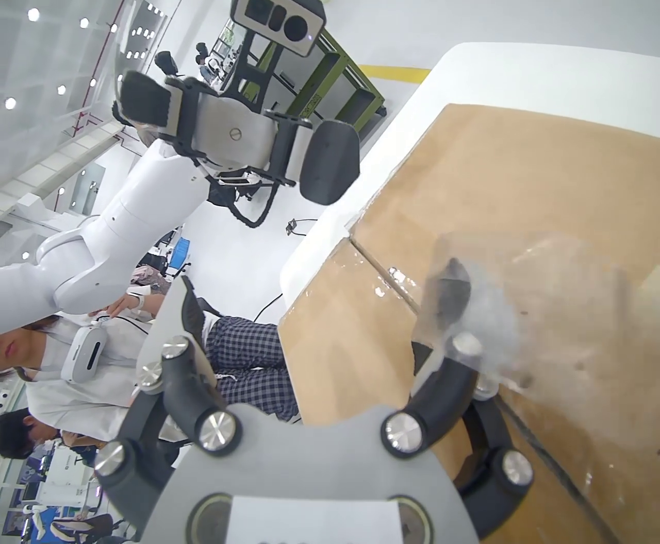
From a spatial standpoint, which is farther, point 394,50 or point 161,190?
point 394,50

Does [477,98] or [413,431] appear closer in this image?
[413,431]

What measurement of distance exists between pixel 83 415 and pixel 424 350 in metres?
1.096

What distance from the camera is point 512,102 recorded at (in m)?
0.280

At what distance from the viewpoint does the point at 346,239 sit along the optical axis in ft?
0.683

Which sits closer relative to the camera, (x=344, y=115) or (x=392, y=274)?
(x=392, y=274)

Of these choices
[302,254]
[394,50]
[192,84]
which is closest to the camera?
[192,84]

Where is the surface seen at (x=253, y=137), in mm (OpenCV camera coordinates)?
(-51, -98, 186)

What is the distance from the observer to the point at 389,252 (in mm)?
166

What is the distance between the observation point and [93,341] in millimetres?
697

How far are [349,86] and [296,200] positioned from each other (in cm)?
90.0

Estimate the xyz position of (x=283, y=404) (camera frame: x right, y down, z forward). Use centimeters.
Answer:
(-11.1, 42.2, 74.4)

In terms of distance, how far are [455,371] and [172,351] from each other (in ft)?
0.281

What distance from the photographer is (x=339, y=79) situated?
1465 mm

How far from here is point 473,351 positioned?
70 mm

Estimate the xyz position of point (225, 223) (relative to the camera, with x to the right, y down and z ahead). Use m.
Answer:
(-1.268, -0.563, 3.266)

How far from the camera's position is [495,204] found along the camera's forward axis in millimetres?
119

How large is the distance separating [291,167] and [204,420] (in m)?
0.173

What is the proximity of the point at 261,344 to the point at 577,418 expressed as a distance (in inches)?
31.69

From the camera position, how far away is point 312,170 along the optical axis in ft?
0.606

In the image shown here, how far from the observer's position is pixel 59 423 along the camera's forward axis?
0.683m

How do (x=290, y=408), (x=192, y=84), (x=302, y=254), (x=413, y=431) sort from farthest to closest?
(x=290, y=408) → (x=302, y=254) → (x=192, y=84) → (x=413, y=431)

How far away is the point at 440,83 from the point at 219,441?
0.538m
